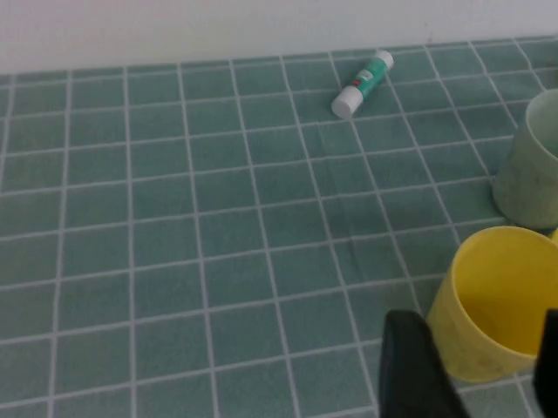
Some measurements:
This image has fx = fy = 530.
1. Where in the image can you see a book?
no book in this image
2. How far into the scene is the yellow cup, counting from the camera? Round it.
about 35cm
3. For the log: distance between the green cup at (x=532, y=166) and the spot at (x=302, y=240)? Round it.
about 17cm
